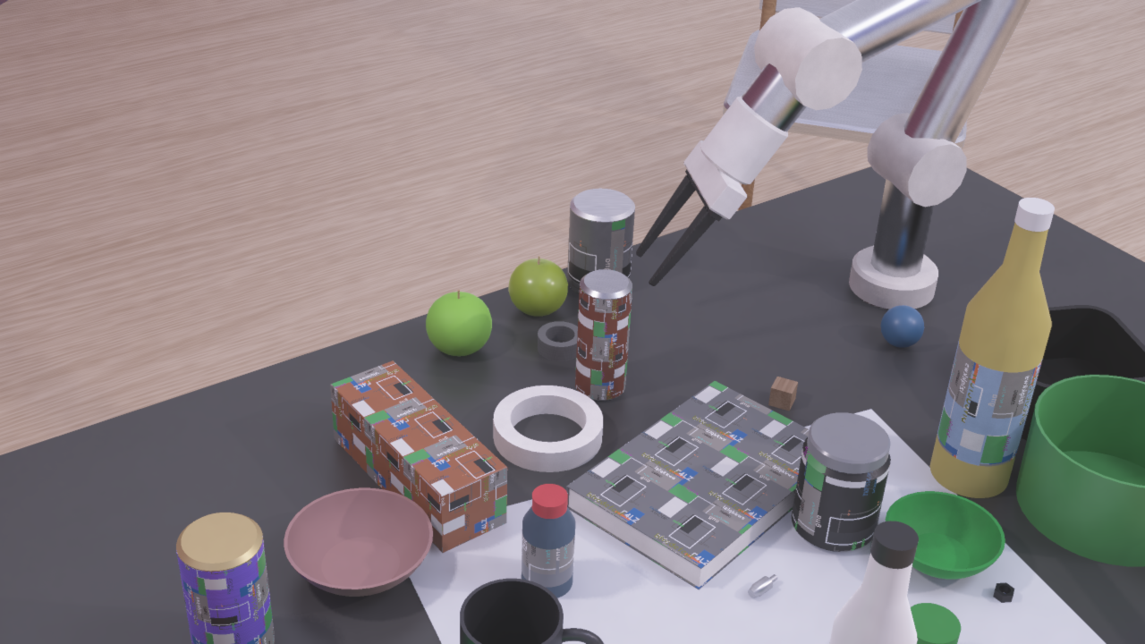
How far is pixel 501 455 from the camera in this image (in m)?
1.375

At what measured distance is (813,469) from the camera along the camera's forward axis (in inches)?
48.73

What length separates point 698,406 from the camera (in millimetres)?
1408

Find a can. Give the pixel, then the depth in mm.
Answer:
(225, 580), 1072 mm

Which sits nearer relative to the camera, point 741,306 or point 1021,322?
point 1021,322

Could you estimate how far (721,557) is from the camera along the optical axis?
1.243 meters

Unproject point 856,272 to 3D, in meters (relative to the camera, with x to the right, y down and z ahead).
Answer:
(0.331, -0.058, 1.628)

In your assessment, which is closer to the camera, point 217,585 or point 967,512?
point 217,585

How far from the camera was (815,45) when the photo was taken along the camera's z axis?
1.346m

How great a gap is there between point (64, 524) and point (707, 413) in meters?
0.618

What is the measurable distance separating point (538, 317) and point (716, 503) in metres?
0.381

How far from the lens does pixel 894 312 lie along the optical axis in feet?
5.041

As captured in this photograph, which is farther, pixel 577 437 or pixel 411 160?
pixel 411 160

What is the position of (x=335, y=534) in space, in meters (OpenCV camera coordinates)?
(-0.214, 0.192, 1.259)

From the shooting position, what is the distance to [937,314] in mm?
1616

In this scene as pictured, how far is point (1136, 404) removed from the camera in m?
1.366

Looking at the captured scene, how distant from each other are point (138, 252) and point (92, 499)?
172.7 cm

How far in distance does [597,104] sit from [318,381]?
226.9cm

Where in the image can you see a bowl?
(949,533)
